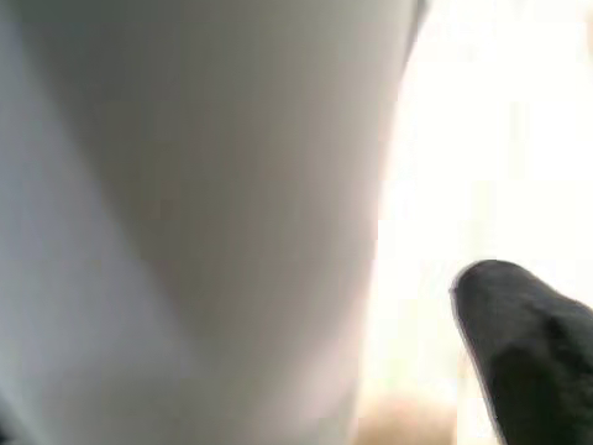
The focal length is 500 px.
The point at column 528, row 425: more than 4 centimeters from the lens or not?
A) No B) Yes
B)
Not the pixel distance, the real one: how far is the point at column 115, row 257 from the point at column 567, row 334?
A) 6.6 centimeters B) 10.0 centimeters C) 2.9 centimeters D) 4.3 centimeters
A)
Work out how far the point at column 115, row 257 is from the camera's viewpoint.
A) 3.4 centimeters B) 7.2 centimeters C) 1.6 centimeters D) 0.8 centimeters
B)
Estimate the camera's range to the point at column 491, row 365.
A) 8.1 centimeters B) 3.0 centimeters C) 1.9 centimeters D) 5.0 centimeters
A)
